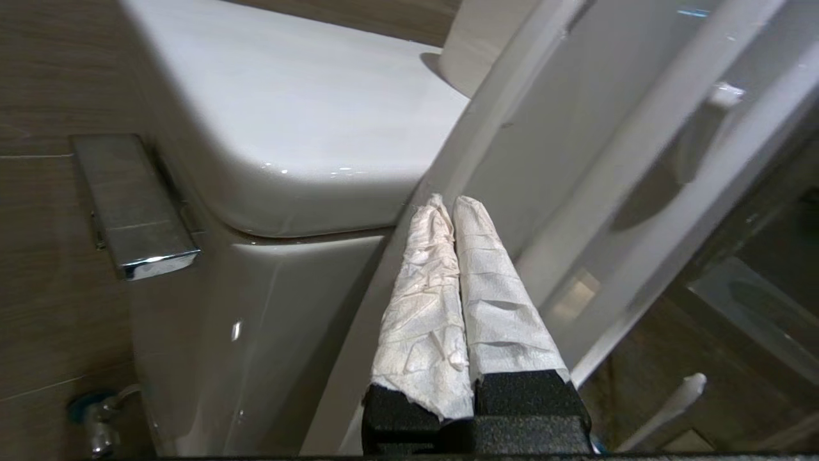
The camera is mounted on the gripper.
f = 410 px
### Let's figure out how wide the chrome flush lever is. Report lengths in centimetres.
2.9

### Estimate how far from the lens the tank is. Report lengths in centimetres.
15.3

### distance camera the chrome flush lever
Report lengths in centimetres.
15.3

